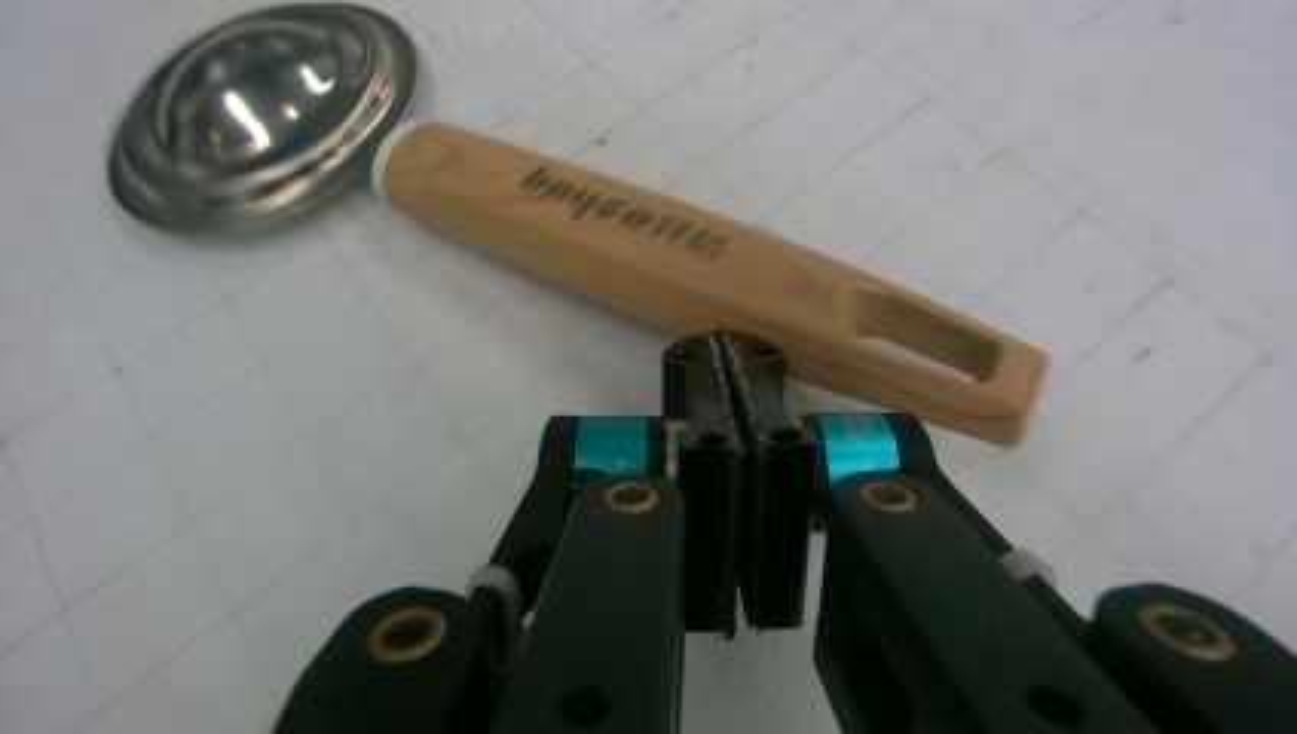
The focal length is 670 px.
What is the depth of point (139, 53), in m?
0.168
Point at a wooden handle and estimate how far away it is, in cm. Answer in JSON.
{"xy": [705, 267], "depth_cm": 11.0}
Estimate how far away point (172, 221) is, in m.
0.143
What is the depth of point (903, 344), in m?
0.110
